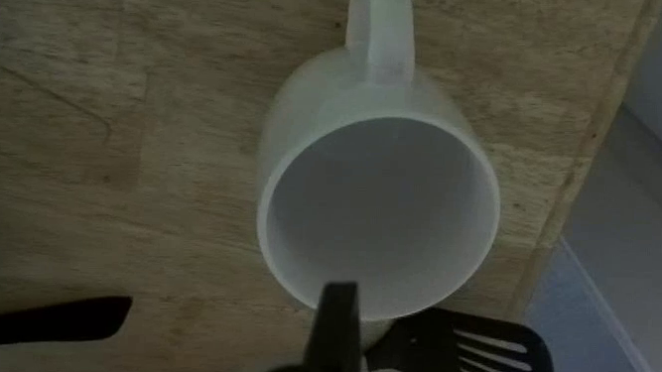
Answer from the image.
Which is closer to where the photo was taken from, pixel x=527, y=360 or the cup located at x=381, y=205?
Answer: The cup located at x=381, y=205, it seems.
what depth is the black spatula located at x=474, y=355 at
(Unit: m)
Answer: I'd say 0.417 m.
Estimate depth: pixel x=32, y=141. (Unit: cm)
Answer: Depth: 36.2 cm.
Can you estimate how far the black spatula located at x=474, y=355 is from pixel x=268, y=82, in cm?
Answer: It comes to 19.7 cm.
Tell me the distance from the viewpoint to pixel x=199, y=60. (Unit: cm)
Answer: Somewhere near 34.8 cm.
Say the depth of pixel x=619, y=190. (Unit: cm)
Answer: 83.1 cm or so.
